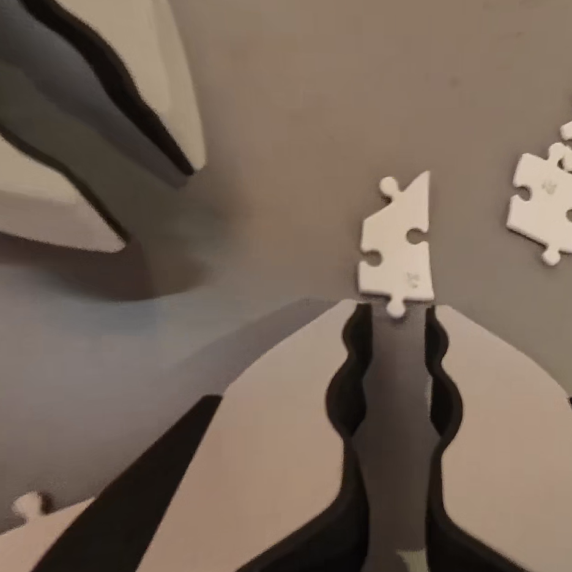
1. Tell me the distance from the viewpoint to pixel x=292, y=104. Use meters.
0.168 meters
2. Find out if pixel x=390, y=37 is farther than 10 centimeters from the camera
yep
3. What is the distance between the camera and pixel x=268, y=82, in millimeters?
171 millimeters
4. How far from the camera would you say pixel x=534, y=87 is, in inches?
6.6 inches
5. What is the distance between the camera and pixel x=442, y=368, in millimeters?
95 millimeters
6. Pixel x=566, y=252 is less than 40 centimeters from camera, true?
yep
